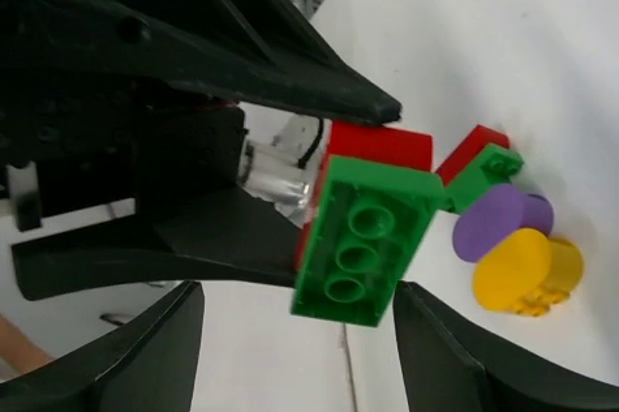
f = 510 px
**Question:** Is this statement false or true: the green lego at (378, 207) is not to the left of the purple brick at (504, 210)?
**Answer:** false

**Question:** Compared with the green lego at (378, 207), does the red lego at (482, 136) need the focus ring turned more toward infinity?
**Answer:** yes

**Question:** In pixel coordinates, is x of the purple brick at (504, 210) minus x of the green lego at (378, 207) positive or negative?
**Answer:** positive

**Question:** Looking from the bottom of the picture upward, is the red lego at (482, 136) seen later than the green lego at (378, 207)?
**Answer:** yes

**Question:** If a sonar at the camera pinged, whose echo would come back last, the red lego at (482, 136) or the green lego at (378, 207)?
**Answer:** the red lego

